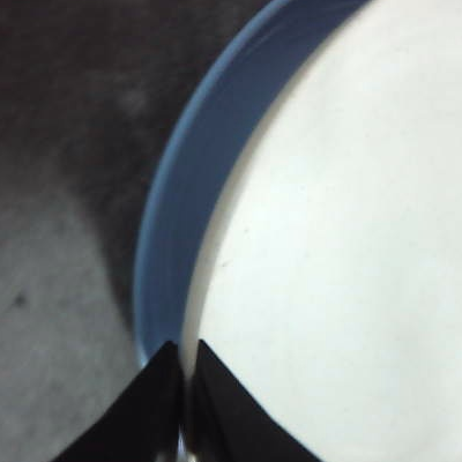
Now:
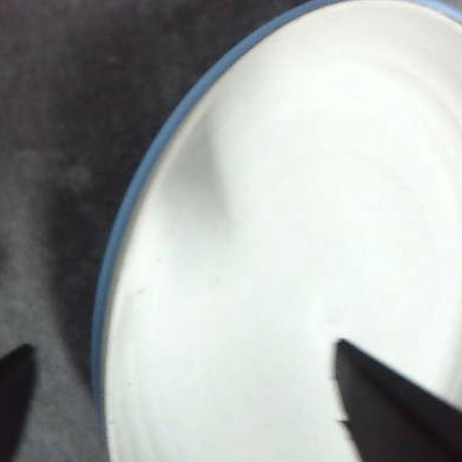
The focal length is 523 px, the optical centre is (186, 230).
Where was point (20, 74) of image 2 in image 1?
out of view
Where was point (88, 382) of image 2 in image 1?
[123, 301]
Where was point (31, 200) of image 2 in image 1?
[91, 119]
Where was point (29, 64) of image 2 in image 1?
out of view
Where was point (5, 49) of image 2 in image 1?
out of view
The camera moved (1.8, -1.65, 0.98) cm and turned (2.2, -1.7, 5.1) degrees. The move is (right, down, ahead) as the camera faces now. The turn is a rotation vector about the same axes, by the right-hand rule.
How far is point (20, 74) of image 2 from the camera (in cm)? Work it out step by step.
Match in image 1: out of view, so can't triangulate
Depth by eye ≈ 14.3 cm
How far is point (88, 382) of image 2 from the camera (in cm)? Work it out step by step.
Match in image 1: (123, 301)
Lens distortion: small
Corrected for the turn = (123, 301) rotated by (-2.2, 1.7, -5.1) degrees = (146, 326)
Shift in x = 146 − 88 = 58 px
Pixels from centre = 146 − 186 = -40 px
Depth = (focal length × move right − pixels from centre × move ahead) ÷ shift = (523 × 1.8 − (-40) × 0.98) ÷ 58 = (941.4 − (-39.2)) ÷ 58 = 980.6 ÷ 58 = 16.9 cm
